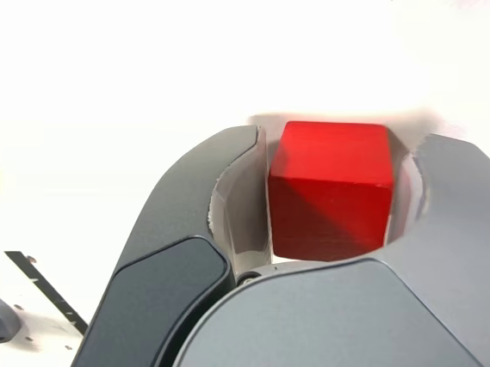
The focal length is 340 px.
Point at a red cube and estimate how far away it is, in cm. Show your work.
Pixel: (330, 177)
Endpoints: (268, 189), (392, 194)
Size in pixels = sqrt((392 - 268)^2 + (194 - 189)^2) = 124 px
Physical size: about 3.9 cm
Distance from the camera = focal length * physical size / size in pixels = 340 * 3.9 / 124 = 10.7 cm
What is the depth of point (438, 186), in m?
0.078
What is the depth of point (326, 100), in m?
0.134
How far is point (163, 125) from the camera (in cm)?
16.1
